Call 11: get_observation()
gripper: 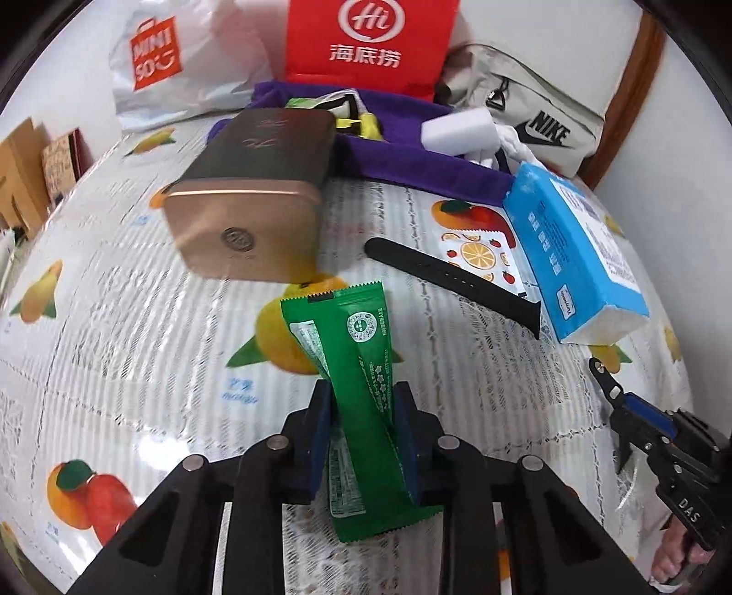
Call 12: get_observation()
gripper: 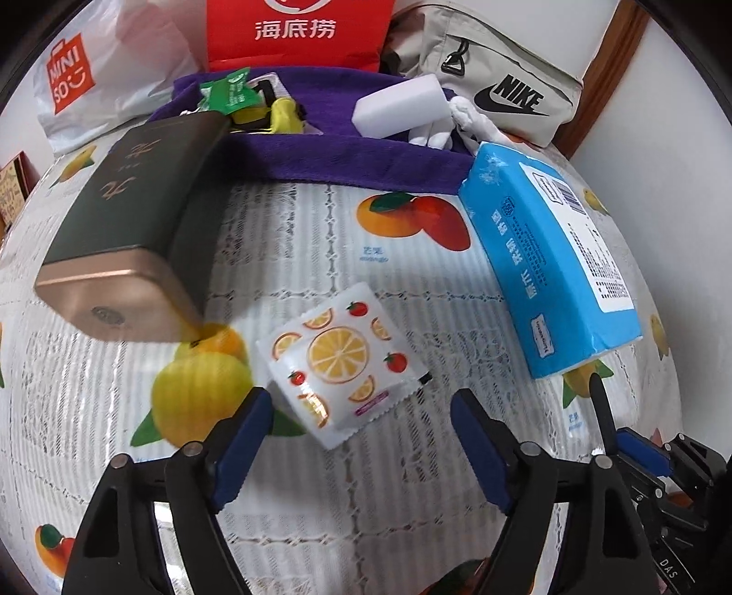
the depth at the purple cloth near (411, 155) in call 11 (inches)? 8.0 inches
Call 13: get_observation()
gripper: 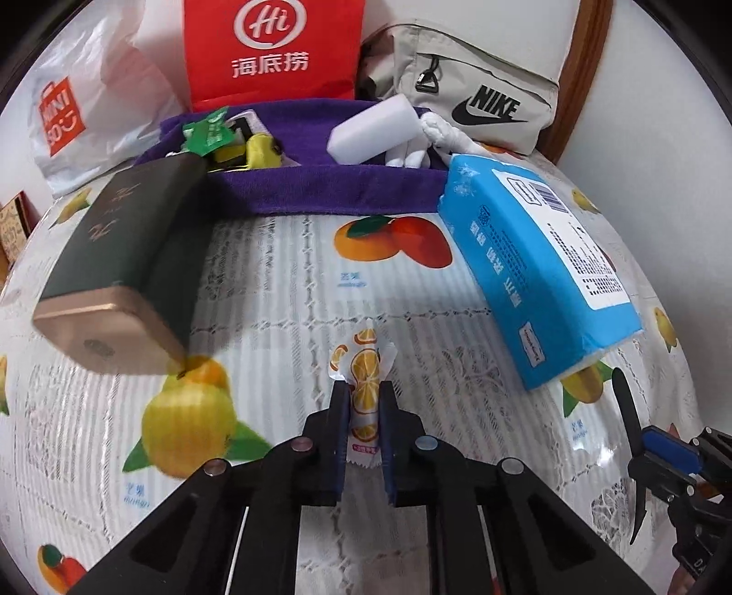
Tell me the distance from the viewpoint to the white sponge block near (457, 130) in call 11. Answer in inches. 8.9 inches
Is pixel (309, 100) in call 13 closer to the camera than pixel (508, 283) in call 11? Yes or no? No
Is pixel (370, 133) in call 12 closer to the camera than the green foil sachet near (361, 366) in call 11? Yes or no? No
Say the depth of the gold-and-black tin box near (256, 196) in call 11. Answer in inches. 4.2 inches
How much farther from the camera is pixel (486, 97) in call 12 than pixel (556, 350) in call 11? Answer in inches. 4.4 inches
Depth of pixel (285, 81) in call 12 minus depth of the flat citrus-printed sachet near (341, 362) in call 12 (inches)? 4.2 inches
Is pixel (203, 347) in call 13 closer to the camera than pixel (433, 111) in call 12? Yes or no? Yes
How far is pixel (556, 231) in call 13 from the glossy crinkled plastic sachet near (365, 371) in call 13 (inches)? 5.4 inches
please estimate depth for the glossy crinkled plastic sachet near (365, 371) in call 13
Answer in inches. 4.6 inches
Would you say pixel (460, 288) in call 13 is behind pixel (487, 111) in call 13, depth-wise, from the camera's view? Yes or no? No
